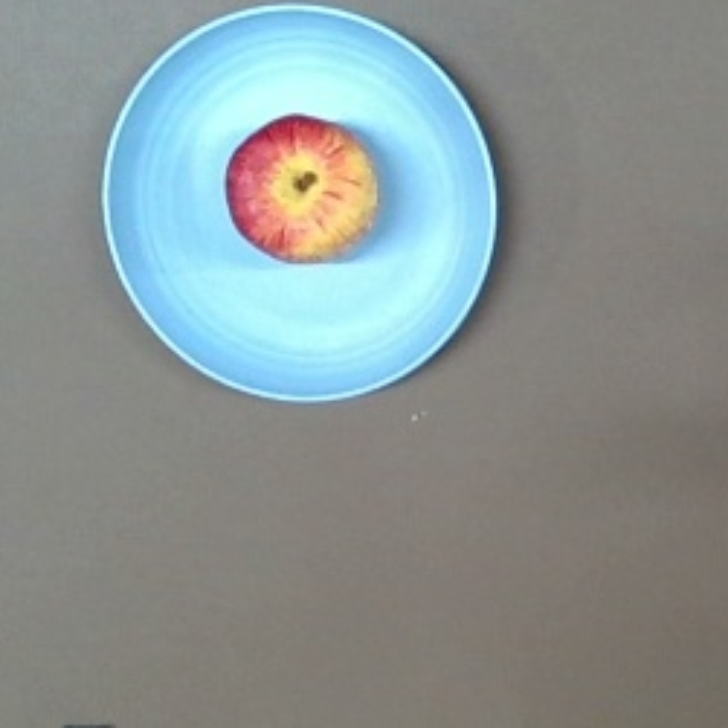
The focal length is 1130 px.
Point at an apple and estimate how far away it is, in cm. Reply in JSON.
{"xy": [303, 178], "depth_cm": 52.7}
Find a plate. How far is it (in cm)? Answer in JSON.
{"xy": [303, 334], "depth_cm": 59.3}
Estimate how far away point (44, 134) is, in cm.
58.3
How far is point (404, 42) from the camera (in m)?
0.547
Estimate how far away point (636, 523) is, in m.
0.625
